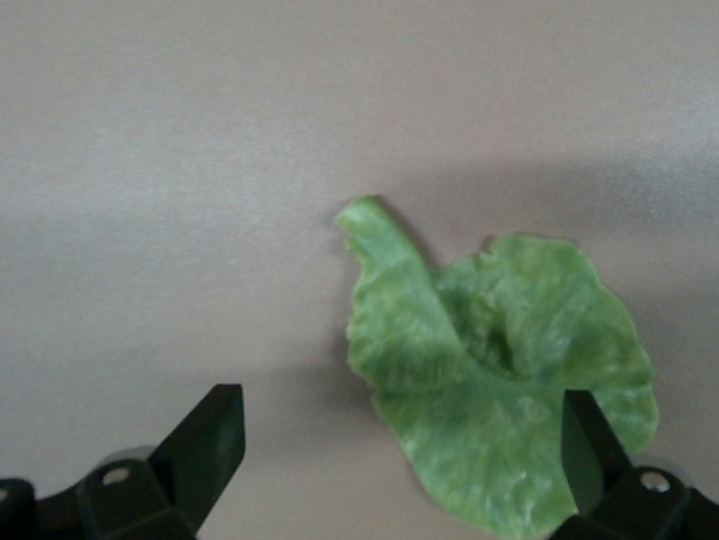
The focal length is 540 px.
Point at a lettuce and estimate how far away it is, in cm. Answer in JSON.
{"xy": [469, 350], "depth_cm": 21.1}
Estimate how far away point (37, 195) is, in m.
0.208
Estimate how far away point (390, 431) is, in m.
0.216
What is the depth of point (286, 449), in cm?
21.5
